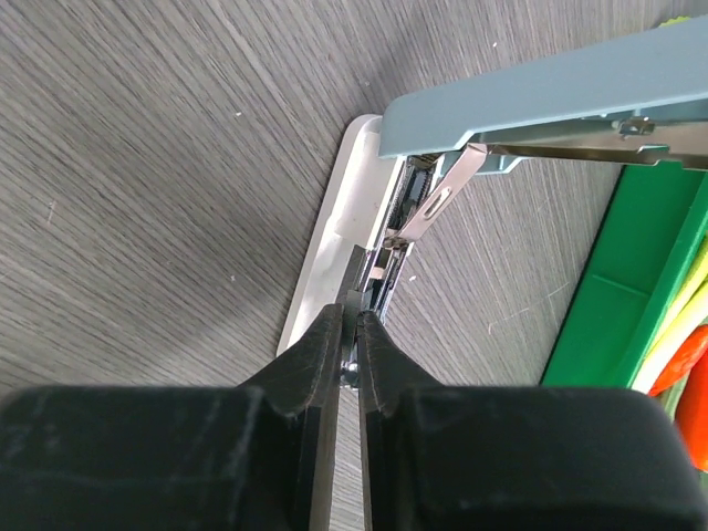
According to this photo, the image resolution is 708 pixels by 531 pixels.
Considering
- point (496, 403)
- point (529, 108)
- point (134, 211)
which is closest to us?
point (496, 403)

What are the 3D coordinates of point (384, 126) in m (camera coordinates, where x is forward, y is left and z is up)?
(0.137, -0.009, 0.044)

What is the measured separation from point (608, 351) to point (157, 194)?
319 millimetres

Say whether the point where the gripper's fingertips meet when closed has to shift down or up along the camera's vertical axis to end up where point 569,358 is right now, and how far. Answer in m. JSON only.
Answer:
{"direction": "down", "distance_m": 0.057}

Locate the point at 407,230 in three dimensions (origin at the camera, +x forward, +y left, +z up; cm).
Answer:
(14.2, -1.7, 1.1)

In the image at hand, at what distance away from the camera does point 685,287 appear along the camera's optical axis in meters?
0.28

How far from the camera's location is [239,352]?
0.16 meters

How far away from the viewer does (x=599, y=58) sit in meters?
0.09

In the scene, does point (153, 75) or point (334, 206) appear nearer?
point (153, 75)

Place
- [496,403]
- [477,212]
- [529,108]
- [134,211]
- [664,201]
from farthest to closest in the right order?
1. [664,201]
2. [477,212]
3. [134,211]
4. [529,108]
5. [496,403]

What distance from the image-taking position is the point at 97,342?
0.13m

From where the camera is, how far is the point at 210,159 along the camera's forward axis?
0.419 feet

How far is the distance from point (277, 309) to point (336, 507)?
0.15 metres

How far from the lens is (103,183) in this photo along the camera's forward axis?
11.3 cm

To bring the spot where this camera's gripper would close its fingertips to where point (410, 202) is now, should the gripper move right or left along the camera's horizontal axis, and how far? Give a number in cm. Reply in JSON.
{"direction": "right", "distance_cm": 2.1}

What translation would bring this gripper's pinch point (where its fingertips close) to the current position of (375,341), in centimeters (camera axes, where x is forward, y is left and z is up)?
(-4.1, -0.8, -0.1)

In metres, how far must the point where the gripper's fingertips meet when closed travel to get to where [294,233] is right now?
0.04

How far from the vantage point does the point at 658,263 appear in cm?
28.6

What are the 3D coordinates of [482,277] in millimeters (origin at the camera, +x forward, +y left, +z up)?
(247, -72, -7)

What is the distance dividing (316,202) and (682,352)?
12.44 inches

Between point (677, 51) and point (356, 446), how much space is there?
0.21 metres

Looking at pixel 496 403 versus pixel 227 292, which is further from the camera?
pixel 227 292

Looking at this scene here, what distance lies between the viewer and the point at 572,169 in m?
0.27

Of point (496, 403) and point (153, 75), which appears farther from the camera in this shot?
point (153, 75)

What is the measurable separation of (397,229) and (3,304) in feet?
0.37

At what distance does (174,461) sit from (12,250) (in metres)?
0.11

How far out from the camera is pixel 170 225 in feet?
0.42
